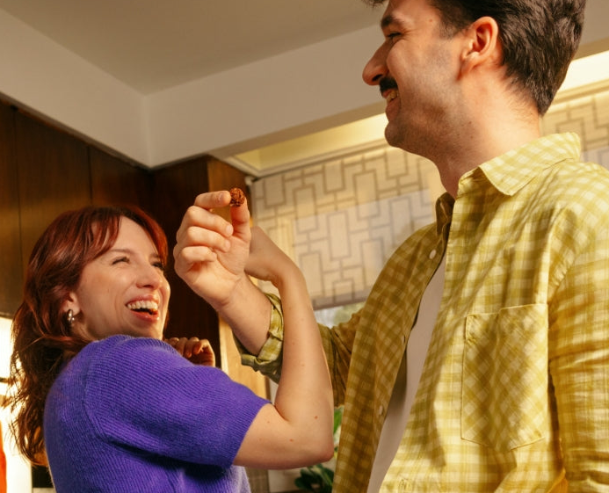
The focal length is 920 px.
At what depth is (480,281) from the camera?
117cm

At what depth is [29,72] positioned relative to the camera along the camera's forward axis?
384 cm

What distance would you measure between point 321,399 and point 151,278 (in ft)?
1.47

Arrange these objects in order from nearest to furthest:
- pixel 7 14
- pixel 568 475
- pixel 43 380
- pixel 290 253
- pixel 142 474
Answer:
pixel 568 475
pixel 142 474
pixel 43 380
pixel 7 14
pixel 290 253

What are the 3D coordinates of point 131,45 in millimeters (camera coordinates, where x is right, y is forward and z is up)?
(-775, 4127, 901)

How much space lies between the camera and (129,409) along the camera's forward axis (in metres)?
1.38

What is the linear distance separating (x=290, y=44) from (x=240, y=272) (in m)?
2.89

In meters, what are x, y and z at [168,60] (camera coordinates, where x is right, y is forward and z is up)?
(-0.63, 4.29, 0.87)

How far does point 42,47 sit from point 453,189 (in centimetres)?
298

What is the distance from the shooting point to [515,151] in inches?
50.6

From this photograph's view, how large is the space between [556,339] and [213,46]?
338 cm

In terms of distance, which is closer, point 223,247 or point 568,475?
point 568,475

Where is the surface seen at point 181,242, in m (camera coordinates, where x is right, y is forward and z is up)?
(-0.19, 1.42, 0.01)

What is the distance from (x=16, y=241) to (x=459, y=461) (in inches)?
113

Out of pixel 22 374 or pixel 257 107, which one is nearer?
pixel 22 374

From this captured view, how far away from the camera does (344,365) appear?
5.56ft

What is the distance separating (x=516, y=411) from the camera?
1.05m

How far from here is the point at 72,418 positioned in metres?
1.40

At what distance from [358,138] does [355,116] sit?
576 millimetres

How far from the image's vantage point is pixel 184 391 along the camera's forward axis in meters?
1.38

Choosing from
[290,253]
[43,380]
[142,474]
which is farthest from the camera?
[290,253]

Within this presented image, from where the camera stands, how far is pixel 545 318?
1062 mm

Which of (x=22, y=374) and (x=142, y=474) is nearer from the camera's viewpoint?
(x=142, y=474)
